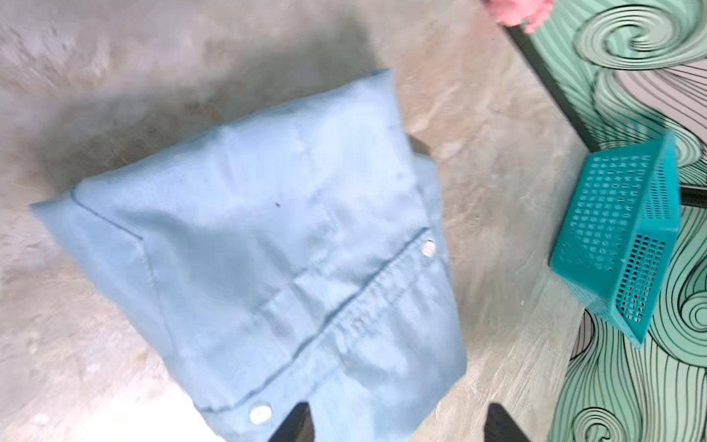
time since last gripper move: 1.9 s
### Need depth of pixel <455, 325> from the camera.
31.6 cm

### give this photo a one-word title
laundry

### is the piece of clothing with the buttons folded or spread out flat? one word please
folded

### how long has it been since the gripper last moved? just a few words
1.9 seconds

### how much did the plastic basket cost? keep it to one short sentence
i can't tell the basket's price from a photo.

### For the shirt located at <275, 247> and pixel <422, 162>, which is farther from the camera?
pixel <422, 162>

### Depth-wise, which is further back, pixel <655, 193> or pixel <24, 369>?
pixel <655, 193>

